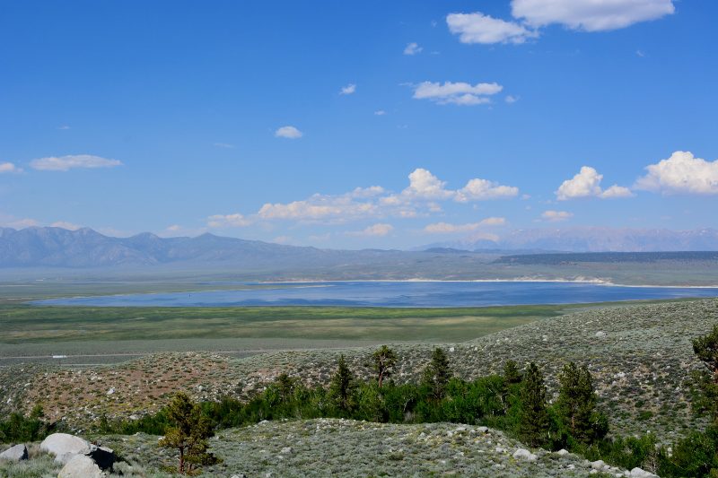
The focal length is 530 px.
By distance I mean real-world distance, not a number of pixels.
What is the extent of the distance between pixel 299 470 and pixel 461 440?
7689 millimetres

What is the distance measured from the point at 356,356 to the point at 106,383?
2333cm

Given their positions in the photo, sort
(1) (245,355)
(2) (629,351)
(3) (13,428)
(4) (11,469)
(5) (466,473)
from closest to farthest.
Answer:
(4) (11,469), (5) (466,473), (3) (13,428), (2) (629,351), (1) (245,355)

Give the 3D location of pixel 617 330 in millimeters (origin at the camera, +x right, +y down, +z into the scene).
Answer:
(28470, 10101, 58250)

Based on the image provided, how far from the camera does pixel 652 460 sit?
75.9 ft

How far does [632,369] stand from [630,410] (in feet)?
19.4

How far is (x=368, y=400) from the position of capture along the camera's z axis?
34281 mm

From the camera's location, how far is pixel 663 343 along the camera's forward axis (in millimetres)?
44094

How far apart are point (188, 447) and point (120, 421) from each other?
846 inches

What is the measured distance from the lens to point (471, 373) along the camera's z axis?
44.0 metres

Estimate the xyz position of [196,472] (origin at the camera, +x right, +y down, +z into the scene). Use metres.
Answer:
(-6.12, 8.77, 19.84)

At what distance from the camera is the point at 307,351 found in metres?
61.0

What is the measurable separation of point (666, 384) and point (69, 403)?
1777 inches

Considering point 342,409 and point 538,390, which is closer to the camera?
point 538,390

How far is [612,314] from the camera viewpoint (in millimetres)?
68500

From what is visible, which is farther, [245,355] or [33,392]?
[245,355]

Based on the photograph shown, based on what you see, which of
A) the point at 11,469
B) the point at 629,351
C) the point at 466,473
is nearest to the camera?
the point at 11,469

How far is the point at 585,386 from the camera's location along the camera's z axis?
27.3 meters

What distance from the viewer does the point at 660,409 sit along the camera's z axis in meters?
31.0

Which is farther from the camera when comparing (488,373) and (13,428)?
(488,373)

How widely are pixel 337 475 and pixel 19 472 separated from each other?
10.3m

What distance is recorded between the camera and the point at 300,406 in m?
36.2

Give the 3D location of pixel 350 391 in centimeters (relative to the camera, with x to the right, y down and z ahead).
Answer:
(-61, 1099, 3803)
